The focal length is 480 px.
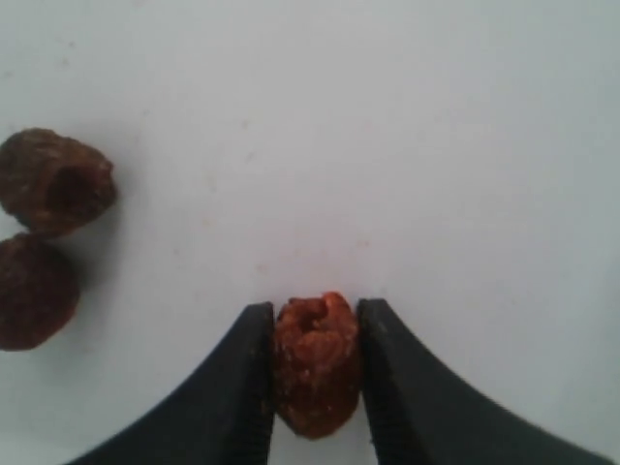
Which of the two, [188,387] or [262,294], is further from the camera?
[262,294]

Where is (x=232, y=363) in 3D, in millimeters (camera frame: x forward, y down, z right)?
(87, 28, -14)

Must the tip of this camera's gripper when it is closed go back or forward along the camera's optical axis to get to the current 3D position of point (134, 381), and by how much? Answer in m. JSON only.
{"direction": "forward", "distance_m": 0.020}

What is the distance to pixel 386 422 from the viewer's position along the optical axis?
9.0 cm

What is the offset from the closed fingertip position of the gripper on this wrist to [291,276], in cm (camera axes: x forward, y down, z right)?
(0.2, -1.5, -0.6)

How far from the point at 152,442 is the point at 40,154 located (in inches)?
2.61

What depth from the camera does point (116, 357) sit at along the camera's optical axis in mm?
138

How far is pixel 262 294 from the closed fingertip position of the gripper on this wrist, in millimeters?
18

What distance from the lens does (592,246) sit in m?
0.110

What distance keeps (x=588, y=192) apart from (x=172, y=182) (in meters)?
0.096

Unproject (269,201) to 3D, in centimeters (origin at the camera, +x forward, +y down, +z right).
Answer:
(11.6, -0.2, -0.9)

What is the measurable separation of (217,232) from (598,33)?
0.308 feet

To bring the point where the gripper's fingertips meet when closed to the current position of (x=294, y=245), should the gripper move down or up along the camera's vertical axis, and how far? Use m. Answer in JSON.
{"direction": "up", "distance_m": 0.023}

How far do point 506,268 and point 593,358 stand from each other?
33 mm

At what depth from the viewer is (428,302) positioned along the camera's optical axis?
0.392ft

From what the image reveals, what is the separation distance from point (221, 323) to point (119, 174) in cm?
4.7

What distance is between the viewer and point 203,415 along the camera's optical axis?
7.2 centimetres

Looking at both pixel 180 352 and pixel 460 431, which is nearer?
pixel 460 431

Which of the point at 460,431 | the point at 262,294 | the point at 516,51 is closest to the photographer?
the point at 460,431

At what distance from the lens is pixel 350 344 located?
102 mm

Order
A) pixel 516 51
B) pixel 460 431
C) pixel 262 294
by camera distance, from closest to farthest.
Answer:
pixel 460 431 → pixel 516 51 → pixel 262 294

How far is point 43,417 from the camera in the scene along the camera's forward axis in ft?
0.489

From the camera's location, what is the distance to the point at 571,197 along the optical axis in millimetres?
107

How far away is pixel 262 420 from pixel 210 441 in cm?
3.6

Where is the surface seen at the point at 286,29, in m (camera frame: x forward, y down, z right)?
(0.103, -0.039, -0.005)

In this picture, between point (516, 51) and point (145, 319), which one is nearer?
point (516, 51)

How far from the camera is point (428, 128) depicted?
10.6 cm
